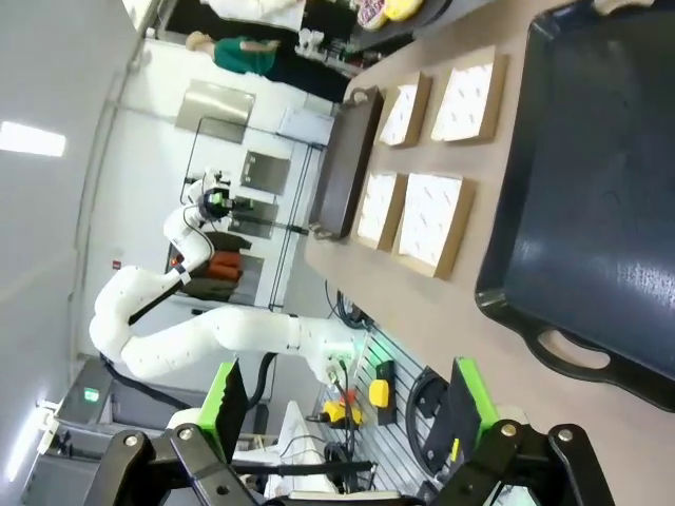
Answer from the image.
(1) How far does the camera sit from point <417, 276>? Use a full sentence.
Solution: The distance between the lens and point <417, 276> is 59.2 centimeters.
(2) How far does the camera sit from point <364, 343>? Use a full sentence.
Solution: The distance between the lens and point <364, 343> is 99.7 centimeters.
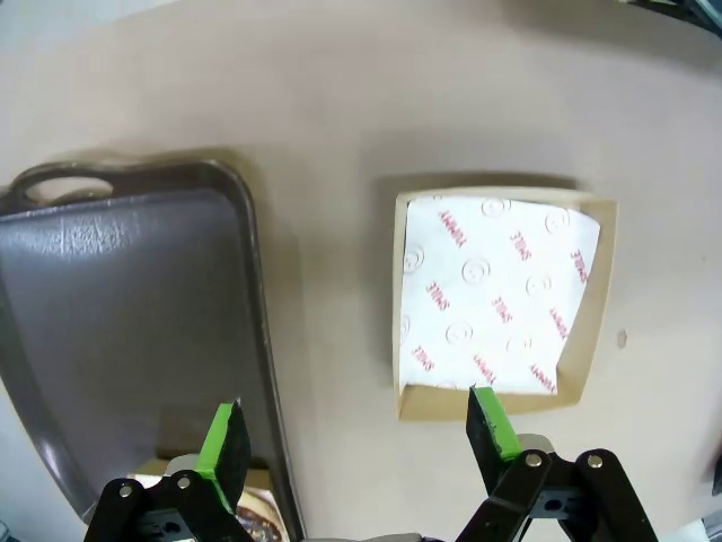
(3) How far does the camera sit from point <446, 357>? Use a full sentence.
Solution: The distance between the lens and point <446, 357> is 26.5 centimeters.
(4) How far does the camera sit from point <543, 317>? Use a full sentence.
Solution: The distance between the lens and point <543, 317> is 25.4 centimeters.
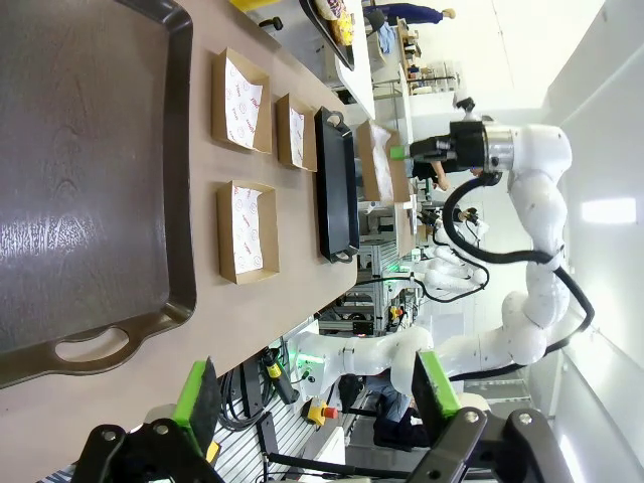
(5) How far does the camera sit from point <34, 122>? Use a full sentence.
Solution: The distance between the lens and point <34, 122> is 22.8 centimeters.
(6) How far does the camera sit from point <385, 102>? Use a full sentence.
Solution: The distance between the lens and point <385, 102> is 366.5 centimeters.
